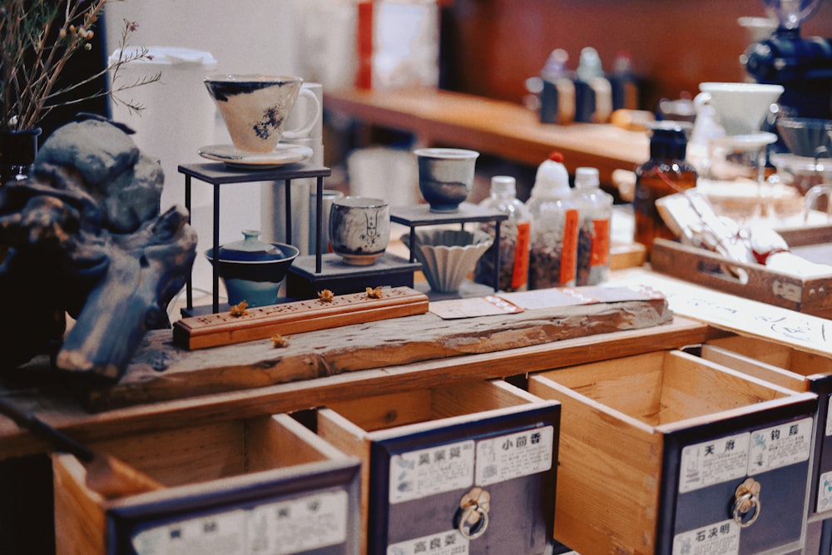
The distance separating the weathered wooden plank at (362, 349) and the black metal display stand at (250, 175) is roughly 23 cm.
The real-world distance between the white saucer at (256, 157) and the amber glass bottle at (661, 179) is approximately 77 cm.
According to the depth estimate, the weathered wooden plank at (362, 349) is 155 cm from the camera.
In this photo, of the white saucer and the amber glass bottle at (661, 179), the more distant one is the amber glass bottle.
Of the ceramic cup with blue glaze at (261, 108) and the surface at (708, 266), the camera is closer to the ceramic cup with blue glaze at (261, 108).
